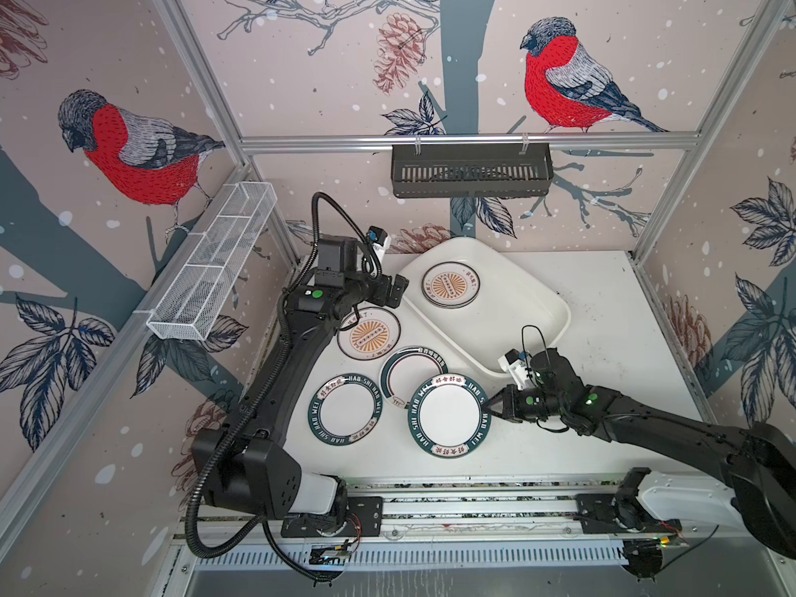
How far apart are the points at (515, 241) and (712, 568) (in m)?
0.928
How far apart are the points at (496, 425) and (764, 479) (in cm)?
52.8
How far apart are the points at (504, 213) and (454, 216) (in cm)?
16.1
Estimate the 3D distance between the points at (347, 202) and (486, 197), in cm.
43.3
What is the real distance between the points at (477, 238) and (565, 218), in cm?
28.8
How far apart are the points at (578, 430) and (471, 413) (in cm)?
24.1
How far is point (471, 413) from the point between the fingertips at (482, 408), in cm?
2.6
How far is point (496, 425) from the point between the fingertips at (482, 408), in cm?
11.3
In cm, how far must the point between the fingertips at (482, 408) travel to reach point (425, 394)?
13.2
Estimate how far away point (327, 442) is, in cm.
83.9
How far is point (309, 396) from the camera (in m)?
0.915
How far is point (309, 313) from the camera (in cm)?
53.1
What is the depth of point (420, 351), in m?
0.988
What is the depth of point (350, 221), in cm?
66.6
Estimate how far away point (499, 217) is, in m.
1.174
